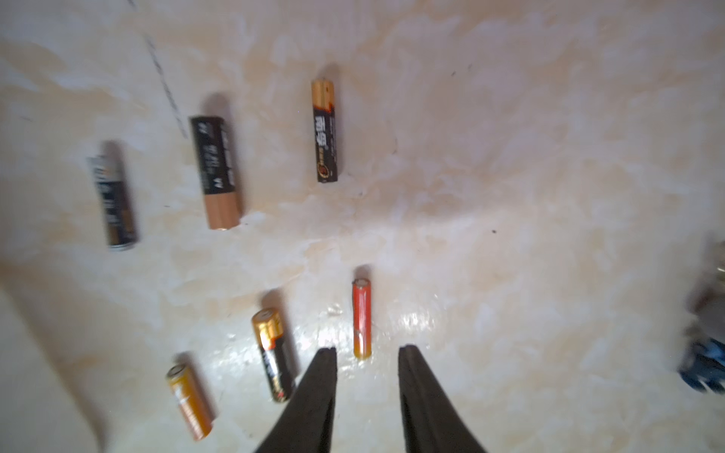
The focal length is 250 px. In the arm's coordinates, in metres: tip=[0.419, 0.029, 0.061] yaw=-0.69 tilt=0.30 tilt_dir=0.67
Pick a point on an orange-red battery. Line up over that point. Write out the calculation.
Orange-red battery: pixel (361, 285)
Going straight down, the gripper lands at: (360, 309)
Error right in the image ≈ 0.000 m
Error up in the image ≈ 0.013 m
Image right, in the arm's axes = (cos(yaw), sin(yaw)) = (cos(-0.69), sin(-0.69)) = (0.771, -0.637)
Image up, in the arm's axes = (-sin(yaw), cos(yaw)) = (0.637, 0.771)
Move = error right * image right + error up * image up = 0.000 * (0.771, -0.637) + 0.013 * (0.637, 0.771) = (0.008, 0.010) m
Target = tip + move = (0.419, 0.029) + (0.008, 0.010) = (0.427, 0.039) m
Length of the move = sqrt(0.008^2 + 0.010^2) = 0.013 m
Lined up before the move (within 0.02 m)? 0.013 < 0.02, so yes
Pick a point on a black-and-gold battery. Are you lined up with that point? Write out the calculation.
Black-and-gold battery: pixel (268, 319)
Going straight down, the gripper lands at: (360, 309)
Error right in the image ≈ -0.049 m
Error up in the image ≈ -0.005 m
Image right, in the arm's axes = (cos(yaw), sin(yaw)) = (cos(-0.69), sin(-0.69)) = (0.771, -0.637)
Image up, in the arm's axes = (-sin(yaw), cos(yaw)) = (0.637, 0.771)
Move = error right * image right + error up * image up = -0.049 * (0.771, -0.637) + (-0.005) * (0.637, 0.771) = (-0.041, 0.027) m
Target = tip + move = (0.419, 0.029) + (-0.041, 0.027) = (0.378, 0.056) m
Length of the move = sqrt((-0.041)^2 + 0.027^2) = 0.049 m
Lined up (within 0.02 m)? 0.049 >= 0.02, so no
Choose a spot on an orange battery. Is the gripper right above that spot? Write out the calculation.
Orange battery: pixel (179, 376)
Going straight down, the gripper lands at: (360, 309)
Error right in the image ≈ -0.102 m
Error up in the image ≈ -0.038 m
Image right, in the arm's axes = (cos(yaw), sin(yaw)) = (cos(-0.69), sin(-0.69)) = (0.771, -0.637)
Image up, in the arm's axes = (-sin(yaw), cos(yaw)) = (0.637, 0.771)
Move = error right * image right + error up * image up = -0.102 * (0.771, -0.637) + (-0.038) * (0.637, 0.771) = (-0.103, 0.036) m
Target = tip + move = (0.419, 0.029) + (-0.103, 0.036) = (0.316, 0.065) m
Length of the move = sqrt((-0.103)^2 + 0.036^2) = 0.109 m
Lined up (within 0.02 m)? 0.109 >= 0.02, so no
